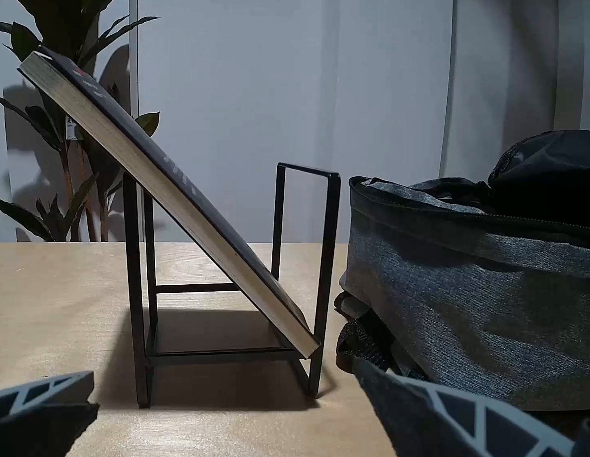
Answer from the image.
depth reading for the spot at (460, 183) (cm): 43.8
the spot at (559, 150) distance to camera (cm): 39.6
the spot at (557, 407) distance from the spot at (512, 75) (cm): 217.7
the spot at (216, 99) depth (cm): 168.7
